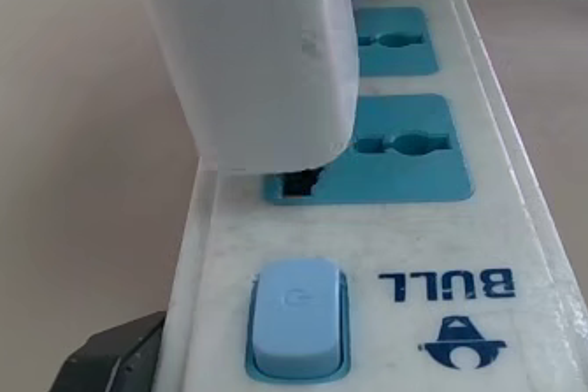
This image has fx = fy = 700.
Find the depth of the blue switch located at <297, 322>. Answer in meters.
0.087 meters.
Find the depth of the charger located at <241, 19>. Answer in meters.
0.082 meters.
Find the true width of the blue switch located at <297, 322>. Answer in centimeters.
1.2 centimeters.
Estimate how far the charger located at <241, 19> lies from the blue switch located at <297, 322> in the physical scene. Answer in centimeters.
3.7 centimeters.
